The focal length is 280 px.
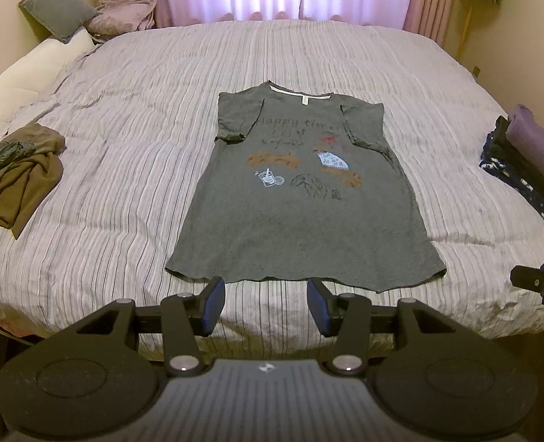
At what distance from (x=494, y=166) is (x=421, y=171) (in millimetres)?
256

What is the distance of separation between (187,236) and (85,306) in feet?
0.729

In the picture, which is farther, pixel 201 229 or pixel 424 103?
pixel 424 103

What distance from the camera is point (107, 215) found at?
18.73 inches

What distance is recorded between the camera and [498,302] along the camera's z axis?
372mm

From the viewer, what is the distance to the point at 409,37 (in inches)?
41.37

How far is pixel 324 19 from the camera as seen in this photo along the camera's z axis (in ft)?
4.824

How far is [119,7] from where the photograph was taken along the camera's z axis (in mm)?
1076

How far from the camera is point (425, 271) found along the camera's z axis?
40.1cm

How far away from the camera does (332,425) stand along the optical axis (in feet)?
0.138

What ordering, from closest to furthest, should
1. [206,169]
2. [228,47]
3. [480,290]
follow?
[480,290] < [206,169] < [228,47]

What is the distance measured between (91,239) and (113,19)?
1353 mm

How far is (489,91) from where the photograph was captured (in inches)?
54.06

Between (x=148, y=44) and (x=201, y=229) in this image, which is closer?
(x=201, y=229)

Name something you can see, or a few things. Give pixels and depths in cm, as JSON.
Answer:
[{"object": "grey printed T-shirt", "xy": [301, 217], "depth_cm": 47.7}]

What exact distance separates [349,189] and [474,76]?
1.997 meters

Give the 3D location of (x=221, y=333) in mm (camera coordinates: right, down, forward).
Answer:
(-74, 166, 382)

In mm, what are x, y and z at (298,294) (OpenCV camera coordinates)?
(38, 106, 392)
